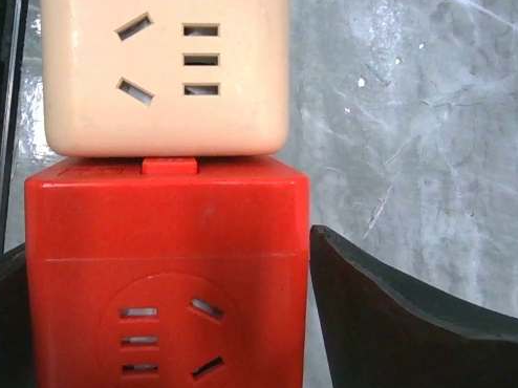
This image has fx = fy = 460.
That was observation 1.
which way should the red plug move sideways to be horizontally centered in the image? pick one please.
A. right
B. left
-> A
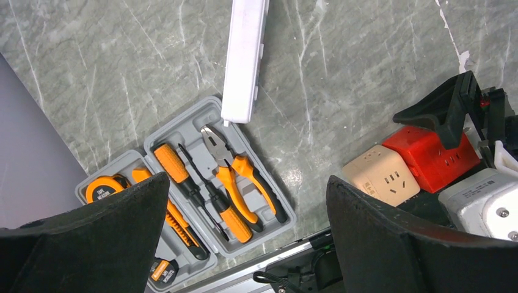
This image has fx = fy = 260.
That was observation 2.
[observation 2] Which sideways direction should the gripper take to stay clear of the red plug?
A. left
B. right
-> A
